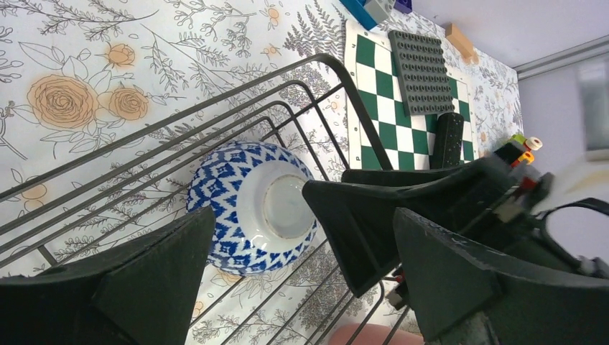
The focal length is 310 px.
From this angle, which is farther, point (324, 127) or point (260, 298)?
point (324, 127)

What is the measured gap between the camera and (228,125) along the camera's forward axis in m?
0.289

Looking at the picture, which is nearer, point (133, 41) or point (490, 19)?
point (133, 41)

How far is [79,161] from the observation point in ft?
0.724

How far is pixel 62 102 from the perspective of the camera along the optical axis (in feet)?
0.717

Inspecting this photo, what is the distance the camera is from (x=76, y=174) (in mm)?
219

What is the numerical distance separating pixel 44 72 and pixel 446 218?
0.899 feet

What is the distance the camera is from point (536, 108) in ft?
2.402

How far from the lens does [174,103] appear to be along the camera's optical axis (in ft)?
0.866

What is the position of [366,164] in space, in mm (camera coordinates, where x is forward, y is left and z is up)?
(394, -77, 15)

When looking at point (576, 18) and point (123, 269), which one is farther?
point (576, 18)

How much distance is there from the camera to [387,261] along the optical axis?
169 mm

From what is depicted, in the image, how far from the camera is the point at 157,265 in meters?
0.094

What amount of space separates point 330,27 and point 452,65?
0.961 feet

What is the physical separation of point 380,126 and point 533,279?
1.215 ft

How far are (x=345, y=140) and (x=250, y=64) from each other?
0.142 meters

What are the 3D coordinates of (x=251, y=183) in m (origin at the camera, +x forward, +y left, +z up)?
(0.214, 0.038, -0.005)
